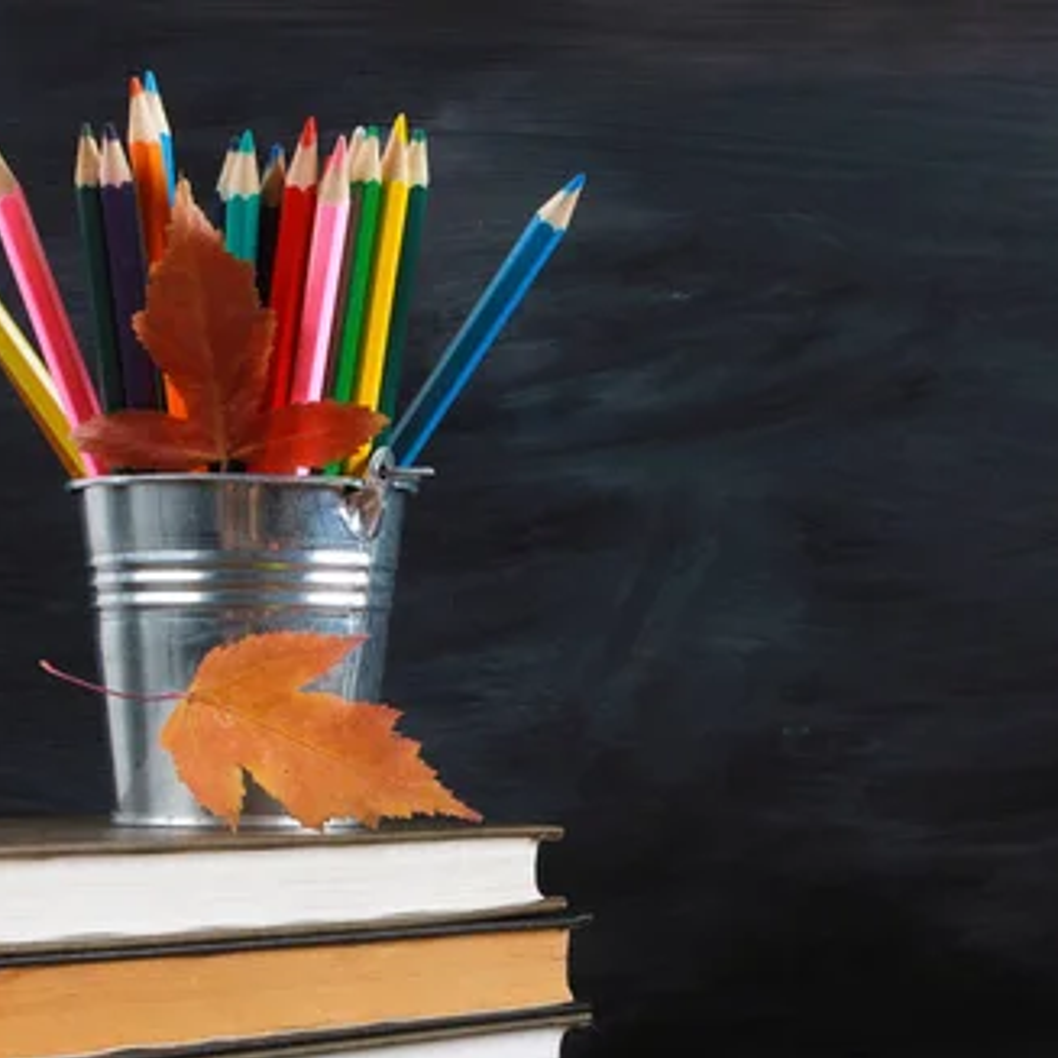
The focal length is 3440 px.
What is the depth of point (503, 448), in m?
0.94
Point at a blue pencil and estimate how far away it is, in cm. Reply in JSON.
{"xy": [483, 321], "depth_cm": 82.5}
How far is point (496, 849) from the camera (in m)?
0.78
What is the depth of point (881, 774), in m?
0.94
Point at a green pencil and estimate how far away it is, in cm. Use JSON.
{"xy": [406, 279], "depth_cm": 81.2}
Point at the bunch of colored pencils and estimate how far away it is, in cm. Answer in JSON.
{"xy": [270, 228], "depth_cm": 80.5}
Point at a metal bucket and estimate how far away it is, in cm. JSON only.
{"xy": [228, 593], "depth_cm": 78.4}
